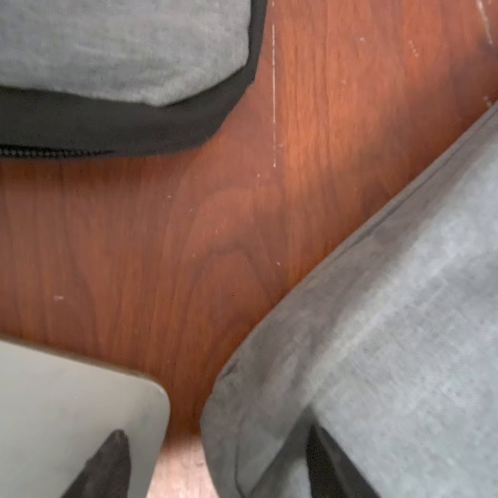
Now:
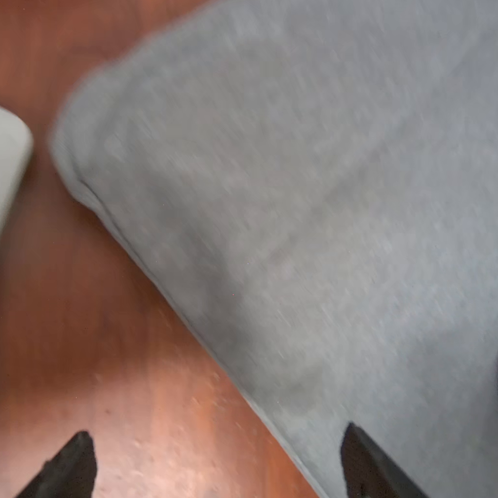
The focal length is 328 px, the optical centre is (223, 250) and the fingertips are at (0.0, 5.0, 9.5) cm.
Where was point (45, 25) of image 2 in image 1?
[176, 227]
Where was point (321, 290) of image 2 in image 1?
out of view
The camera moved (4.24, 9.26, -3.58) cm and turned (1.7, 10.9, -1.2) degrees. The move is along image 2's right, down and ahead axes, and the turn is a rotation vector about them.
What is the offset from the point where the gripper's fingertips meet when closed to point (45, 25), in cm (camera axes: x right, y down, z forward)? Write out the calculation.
Same point in image 1: (176, 227)
Lens distortion: small
Without the rotation = (176, 227) rotated by (-1.7, -10.9, 1.2) degrees = (110, 234)
Shift in y = 234 - 25 = 209 px
Pixels from centre = 234 - 250 = -16 px
Depth = (focal length · move down - pixels from centre · move ahead) / shift = (328 · 9.26 - (-16) · (-3.58)) / 209 = (3037.28 - 57.28) / 209 = 2980 / 209 = 14.3 cm
Right of the camera ≈ -7.8 cm
Down from the camera ≈ -9.2 cm
Offset = (right, down, depth) - fingertips = (-7.8, -9.2, 14.3) - (0.0, 5.0, 9.5) = (-7.8, -14.2, 4.8) cm
Between the fingers? no
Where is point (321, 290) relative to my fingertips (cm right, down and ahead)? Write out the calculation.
Same point in image 1: out of view, so can't triangulate
Estimated depth ≈ 15.8 cm
Right of the camera = (x - centre x) · depth / focal length = (321 - 223) · 15.8 / 328 = 4.7 cm
Down from the camera = (y - centre y) · depth / focal length = (290 - 250) · 15.8 / 328 = 1.9 cm
Offset = (right, down, depth) - fingertips = (4.7, 1.9, 15.8) - (0.0, 5.0, 9.5) = (4.7, -3.1, 6.3) cm
Between the fingers? no
